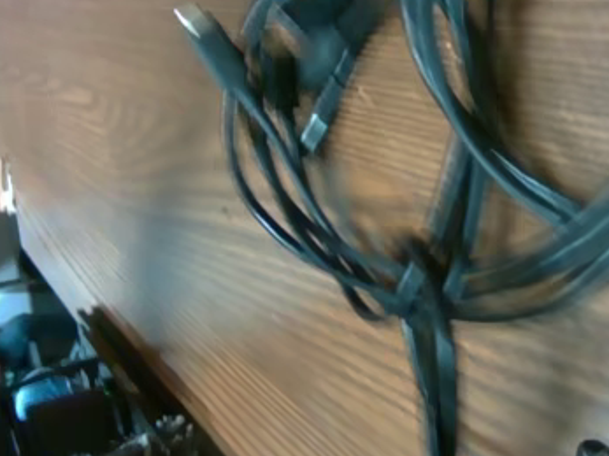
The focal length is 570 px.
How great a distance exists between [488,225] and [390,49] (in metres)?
0.068

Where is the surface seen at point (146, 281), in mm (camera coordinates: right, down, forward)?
(-115, 40, 438)

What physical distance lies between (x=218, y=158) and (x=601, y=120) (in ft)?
0.694

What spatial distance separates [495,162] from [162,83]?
10.34 inches

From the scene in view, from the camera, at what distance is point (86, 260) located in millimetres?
583

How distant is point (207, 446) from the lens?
37.7cm

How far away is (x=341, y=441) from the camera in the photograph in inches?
9.68

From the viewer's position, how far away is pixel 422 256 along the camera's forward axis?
0.166m

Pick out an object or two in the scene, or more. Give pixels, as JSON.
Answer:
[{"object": "cables", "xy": [525, 179]}]

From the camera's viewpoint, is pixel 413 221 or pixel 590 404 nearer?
pixel 590 404

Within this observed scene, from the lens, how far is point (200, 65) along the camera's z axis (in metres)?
0.309

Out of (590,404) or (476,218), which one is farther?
(476,218)

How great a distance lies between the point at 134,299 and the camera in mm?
470

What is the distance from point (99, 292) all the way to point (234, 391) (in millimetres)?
275

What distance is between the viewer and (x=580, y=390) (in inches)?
5.65

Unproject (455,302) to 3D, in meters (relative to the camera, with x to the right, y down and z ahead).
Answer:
(0.046, 0.023, 0.168)

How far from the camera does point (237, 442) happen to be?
0.341 metres

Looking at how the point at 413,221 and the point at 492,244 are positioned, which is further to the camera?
the point at 413,221
